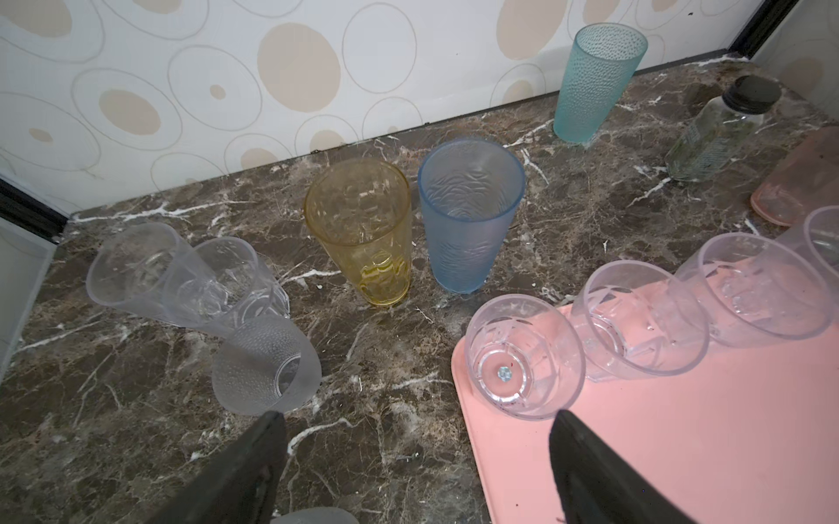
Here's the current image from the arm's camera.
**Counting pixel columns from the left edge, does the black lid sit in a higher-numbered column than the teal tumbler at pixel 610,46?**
yes

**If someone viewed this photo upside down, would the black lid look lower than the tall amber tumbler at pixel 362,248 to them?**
yes

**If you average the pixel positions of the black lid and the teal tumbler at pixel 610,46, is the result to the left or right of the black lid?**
left

